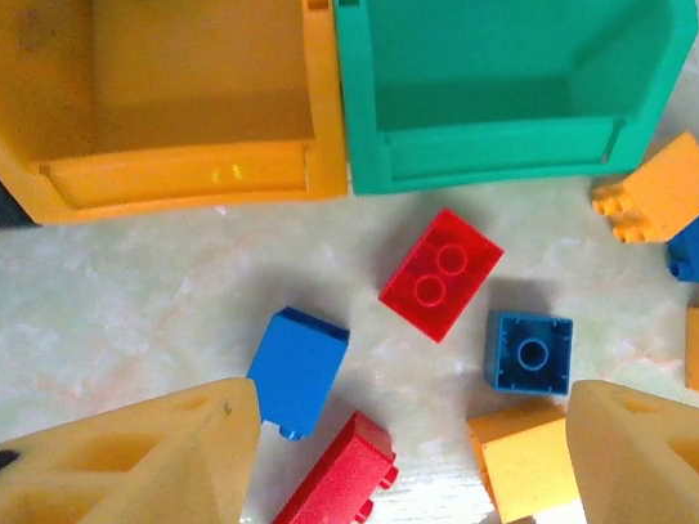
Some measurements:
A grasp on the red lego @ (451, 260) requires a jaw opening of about 3.1 centimeters.
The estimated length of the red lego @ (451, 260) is 4.7 centimeters.
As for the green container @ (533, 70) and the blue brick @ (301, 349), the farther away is the green container.
